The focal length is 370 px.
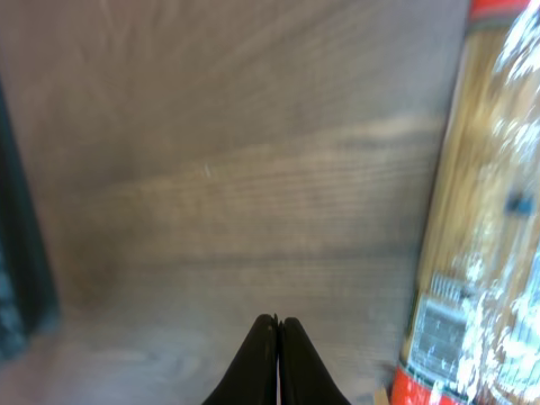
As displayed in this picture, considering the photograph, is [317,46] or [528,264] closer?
[528,264]

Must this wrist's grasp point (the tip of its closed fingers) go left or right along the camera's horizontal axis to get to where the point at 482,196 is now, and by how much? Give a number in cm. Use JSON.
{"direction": "right", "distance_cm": 9.4}

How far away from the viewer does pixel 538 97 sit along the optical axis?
0.145 meters

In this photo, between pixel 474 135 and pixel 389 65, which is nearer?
pixel 474 135

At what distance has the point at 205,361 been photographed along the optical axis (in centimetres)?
31.9

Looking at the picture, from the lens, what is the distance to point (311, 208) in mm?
241

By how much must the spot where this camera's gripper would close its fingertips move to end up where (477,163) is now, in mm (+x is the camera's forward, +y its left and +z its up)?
(68, -92, 52)

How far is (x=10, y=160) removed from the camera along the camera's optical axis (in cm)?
39.9

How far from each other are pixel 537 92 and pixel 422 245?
0.299 ft

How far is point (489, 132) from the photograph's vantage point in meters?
0.159

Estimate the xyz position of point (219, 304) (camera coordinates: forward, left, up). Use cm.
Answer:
(29.8, 4.0, -8.3)

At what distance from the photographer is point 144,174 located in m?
0.314

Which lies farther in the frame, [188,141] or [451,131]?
[188,141]

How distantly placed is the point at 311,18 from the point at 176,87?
11.7cm

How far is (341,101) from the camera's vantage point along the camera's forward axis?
218 millimetres

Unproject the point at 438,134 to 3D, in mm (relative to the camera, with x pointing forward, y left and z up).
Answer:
(194, -91, 37)

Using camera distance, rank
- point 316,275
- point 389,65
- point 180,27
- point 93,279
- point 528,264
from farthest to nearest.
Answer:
point 93,279 → point 180,27 → point 316,275 → point 389,65 → point 528,264

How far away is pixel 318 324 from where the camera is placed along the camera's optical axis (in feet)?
0.835

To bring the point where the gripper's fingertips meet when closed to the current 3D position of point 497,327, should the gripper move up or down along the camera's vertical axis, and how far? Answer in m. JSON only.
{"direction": "down", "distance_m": 0.026}

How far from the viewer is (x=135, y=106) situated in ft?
1.000

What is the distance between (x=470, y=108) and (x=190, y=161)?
0.644 feet

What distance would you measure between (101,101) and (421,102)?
267 mm

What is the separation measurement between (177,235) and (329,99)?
0.553 ft

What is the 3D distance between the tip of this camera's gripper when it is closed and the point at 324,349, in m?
0.179

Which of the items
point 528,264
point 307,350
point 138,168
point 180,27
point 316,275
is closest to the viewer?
point 307,350

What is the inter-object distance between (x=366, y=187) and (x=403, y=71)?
6.8 cm

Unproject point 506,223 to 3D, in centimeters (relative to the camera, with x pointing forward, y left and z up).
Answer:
(15.9, -10.6, -0.9)
